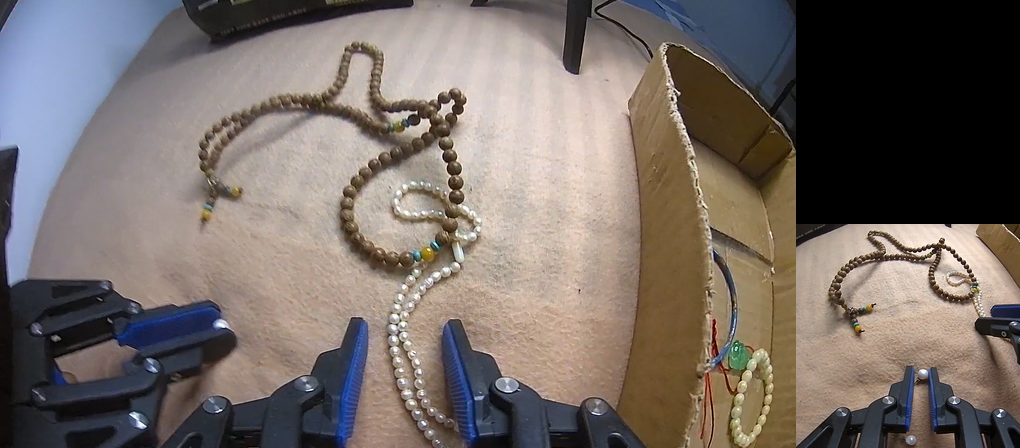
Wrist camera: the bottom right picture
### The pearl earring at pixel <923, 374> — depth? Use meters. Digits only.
0.120

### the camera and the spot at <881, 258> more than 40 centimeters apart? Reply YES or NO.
NO

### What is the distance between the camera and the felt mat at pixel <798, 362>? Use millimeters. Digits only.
114

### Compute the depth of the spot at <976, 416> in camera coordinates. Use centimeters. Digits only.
6.2

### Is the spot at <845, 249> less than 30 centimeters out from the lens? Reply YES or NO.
YES

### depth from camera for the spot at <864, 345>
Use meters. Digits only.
0.128

